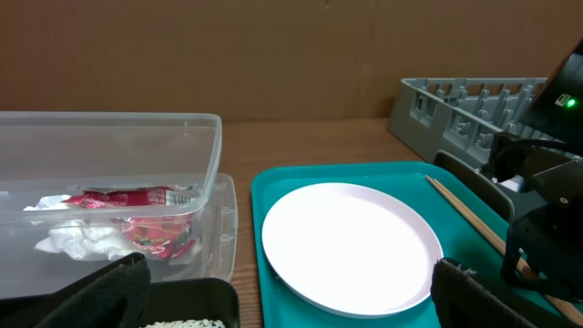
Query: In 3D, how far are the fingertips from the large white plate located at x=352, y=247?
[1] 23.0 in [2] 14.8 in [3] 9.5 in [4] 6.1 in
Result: 3
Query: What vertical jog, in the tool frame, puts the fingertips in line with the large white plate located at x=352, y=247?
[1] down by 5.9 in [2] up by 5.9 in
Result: 1
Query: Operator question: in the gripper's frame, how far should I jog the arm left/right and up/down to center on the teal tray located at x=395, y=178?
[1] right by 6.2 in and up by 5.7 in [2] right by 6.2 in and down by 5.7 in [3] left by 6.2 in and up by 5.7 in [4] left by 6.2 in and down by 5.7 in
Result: 2
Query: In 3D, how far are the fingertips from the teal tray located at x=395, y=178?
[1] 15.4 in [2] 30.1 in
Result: 1
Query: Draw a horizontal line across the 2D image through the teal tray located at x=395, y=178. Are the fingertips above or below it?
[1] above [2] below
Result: 2
